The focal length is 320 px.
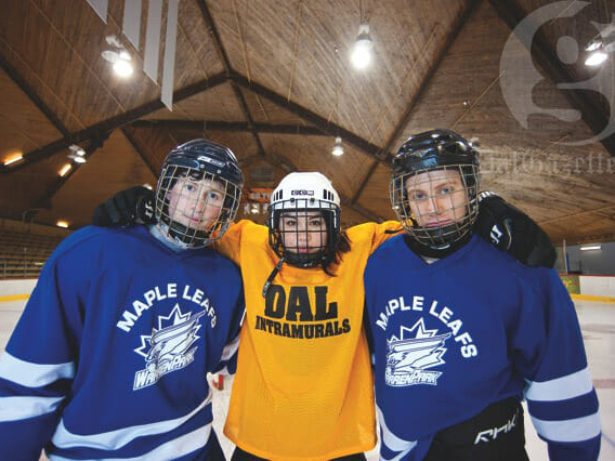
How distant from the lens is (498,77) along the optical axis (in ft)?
21.0

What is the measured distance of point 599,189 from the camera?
9.07 m

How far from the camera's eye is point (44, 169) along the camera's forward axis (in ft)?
42.5

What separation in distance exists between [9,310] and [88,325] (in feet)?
30.1

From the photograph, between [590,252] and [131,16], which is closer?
[131,16]

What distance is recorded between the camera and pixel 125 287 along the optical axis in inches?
45.4

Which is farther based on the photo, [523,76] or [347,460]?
[523,76]

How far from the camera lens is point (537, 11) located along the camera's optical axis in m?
5.19

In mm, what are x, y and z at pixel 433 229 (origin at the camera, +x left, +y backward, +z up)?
(-477, -1198, 2)

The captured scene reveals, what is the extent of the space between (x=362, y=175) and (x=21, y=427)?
13459mm

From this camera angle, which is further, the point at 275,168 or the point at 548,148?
the point at 275,168

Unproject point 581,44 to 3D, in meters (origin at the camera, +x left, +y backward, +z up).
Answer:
(-4.68, -5.40, 3.16)

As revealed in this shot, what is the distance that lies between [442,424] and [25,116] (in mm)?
13958

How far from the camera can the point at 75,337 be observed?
112 cm

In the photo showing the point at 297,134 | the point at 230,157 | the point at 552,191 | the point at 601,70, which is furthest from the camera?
the point at 297,134

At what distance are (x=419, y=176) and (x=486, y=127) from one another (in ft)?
26.2

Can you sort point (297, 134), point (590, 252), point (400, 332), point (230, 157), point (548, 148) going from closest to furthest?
point (400, 332) < point (230, 157) < point (548, 148) < point (297, 134) < point (590, 252)

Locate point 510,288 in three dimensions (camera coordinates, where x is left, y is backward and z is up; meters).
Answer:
(-0.71, -1.11, -0.20)

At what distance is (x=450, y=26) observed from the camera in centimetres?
587

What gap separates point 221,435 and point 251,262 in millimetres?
1618

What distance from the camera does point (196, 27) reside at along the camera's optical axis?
8.91 metres

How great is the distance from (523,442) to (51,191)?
18404 mm

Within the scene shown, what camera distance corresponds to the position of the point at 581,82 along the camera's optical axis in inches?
236
